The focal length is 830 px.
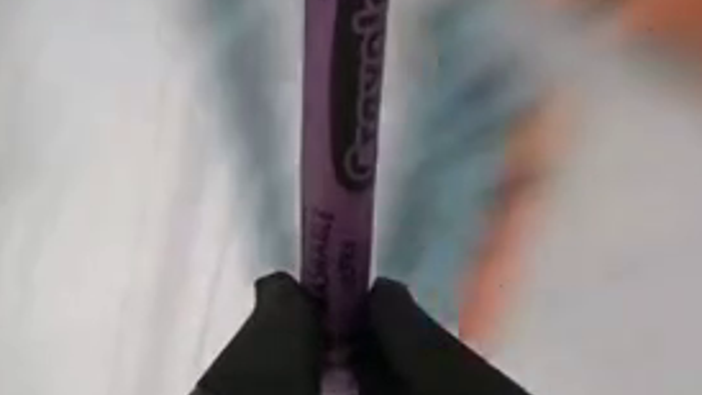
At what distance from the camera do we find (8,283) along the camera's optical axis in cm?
19.9

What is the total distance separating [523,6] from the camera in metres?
0.161

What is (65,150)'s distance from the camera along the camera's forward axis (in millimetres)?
184

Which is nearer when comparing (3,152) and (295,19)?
(295,19)

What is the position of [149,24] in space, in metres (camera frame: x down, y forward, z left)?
(-0.036, 0.171, 0.043)

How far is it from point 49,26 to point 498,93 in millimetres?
95

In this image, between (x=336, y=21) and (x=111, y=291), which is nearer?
(x=336, y=21)

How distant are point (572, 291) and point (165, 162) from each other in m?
0.092

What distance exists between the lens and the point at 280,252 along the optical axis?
0.608ft

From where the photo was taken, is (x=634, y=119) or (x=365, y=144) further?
(x=634, y=119)

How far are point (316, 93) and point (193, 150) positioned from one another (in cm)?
9.5

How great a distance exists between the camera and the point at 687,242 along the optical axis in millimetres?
174

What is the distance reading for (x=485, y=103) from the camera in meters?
0.167

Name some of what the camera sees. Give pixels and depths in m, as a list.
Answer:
- purple crayon [329, 283]: 0.101 m

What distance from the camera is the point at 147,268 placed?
0.631 ft

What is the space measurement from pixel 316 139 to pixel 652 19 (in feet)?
0.302

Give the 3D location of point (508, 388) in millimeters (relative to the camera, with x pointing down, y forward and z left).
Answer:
(17, 78, -14)

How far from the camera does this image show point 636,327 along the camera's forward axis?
7.17 inches
